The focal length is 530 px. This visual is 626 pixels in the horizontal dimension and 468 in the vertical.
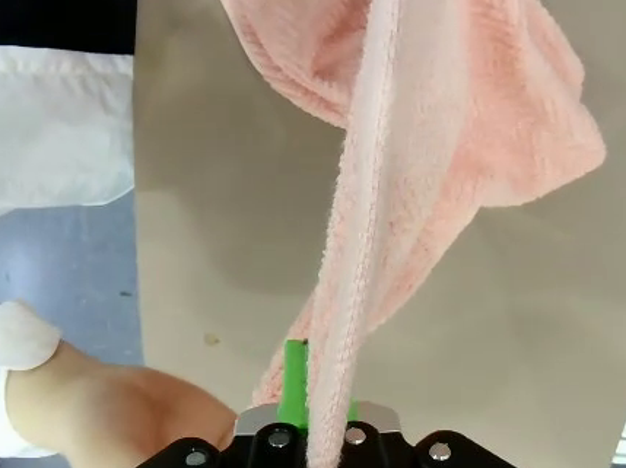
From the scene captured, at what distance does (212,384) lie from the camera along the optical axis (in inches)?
25.00

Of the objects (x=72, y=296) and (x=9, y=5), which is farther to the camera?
(x=72, y=296)

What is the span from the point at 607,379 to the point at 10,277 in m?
2.13

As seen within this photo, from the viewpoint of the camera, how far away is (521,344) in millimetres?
515

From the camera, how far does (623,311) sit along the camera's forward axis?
475mm

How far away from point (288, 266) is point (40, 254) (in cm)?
163.9

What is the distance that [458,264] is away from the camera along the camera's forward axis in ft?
1.70

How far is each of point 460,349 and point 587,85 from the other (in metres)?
0.30

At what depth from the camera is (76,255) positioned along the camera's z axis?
5.873 feet

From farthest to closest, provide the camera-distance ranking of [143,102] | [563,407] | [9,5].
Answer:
1. [143,102]
2. [563,407]
3. [9,5]

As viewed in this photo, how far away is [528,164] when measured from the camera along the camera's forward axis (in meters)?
0.39

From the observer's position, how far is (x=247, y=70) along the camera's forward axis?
1.760 feet

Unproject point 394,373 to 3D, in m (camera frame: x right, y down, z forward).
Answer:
(0.089, 0.154, 0.563)

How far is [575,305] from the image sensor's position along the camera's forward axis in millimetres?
490

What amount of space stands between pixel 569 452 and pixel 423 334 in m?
0.23

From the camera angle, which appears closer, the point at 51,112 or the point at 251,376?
the point at 51,112

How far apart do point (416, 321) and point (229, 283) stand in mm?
213

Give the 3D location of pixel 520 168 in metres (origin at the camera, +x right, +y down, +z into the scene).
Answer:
(0.162, -0.051, 0.392)

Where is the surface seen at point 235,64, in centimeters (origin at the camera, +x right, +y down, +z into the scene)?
(-8.3, -18.0, 53.9)

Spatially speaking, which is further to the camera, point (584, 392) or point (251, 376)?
point (251, 376)

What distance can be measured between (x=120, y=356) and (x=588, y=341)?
5.600 ft

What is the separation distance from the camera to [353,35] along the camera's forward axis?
47.1 centimetres

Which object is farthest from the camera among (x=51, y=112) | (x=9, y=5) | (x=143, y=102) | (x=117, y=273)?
(x=117, y=273)
